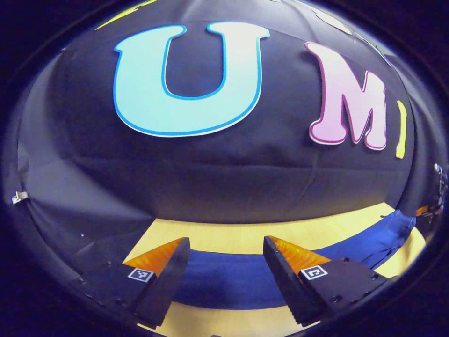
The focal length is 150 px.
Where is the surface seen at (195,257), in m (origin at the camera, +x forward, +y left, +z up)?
(0.318, 0.076, -0.261)

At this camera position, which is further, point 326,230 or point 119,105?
point 326,230

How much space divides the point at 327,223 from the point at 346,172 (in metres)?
0.249

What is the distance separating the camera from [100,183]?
343 mm

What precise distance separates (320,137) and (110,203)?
0.641 metres

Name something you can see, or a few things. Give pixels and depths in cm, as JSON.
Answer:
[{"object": "wall cloth", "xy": [207, 187], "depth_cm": 36.2}]

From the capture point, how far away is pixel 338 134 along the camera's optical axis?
11.17 inches

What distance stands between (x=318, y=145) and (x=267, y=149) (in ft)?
0.443

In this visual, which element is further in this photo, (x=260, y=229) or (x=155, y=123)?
(x=260, y=229)

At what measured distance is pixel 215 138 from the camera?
288mm

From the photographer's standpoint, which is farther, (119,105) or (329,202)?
(329,202)

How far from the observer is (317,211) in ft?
1.406

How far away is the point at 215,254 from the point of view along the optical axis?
33.6 centimetres

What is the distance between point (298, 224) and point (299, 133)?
371 millimetres

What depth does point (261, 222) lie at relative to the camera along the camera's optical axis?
1.514 feet

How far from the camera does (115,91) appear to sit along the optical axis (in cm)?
21.1

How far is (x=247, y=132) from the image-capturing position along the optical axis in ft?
0.935

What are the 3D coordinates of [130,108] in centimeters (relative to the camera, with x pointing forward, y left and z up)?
(23.4, 18.8, 13.7)
